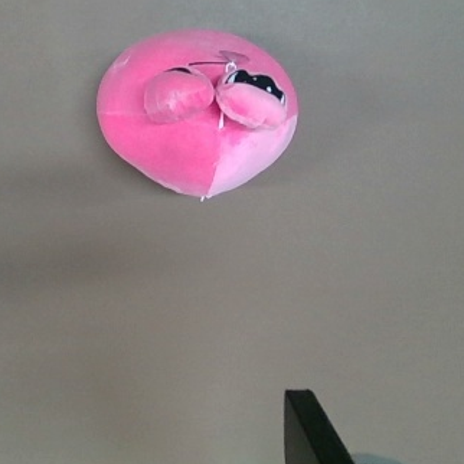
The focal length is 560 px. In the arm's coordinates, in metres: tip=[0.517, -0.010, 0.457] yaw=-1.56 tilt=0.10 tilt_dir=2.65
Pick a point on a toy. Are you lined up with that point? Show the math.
Toy: pixel (198, 107)
Going straight down, the gripper lands at: (160, 182)
Offset right in the image ≈ 0.032 m
Offset up in the image ≈ 0.074 m
Image right, in the arm's axes = (cos(yaw), sin(yaw)) = (cos(-1.56), sin(-1.56)) = (0.011, -1.000)
Image up, in the arm's axes = (-sin(yaw), cos(yaw)) = (1.000, 0.011)
Move = offset right * image right + offset up * image up = 0.032 * (0.011, -1.000) + 0.074 * (1.000, 0.011) = (0.074, -0.031) m
New position = tip + move = (0.517, -0.010) + (0.074, -0.031) = (0.591, -0.041) m
Distance to move = sqrt(0.074^2 + (-0.031)^2) = 0.080 m
Lined up (within 0.02 m)? 0.080 >= 0.02, so no
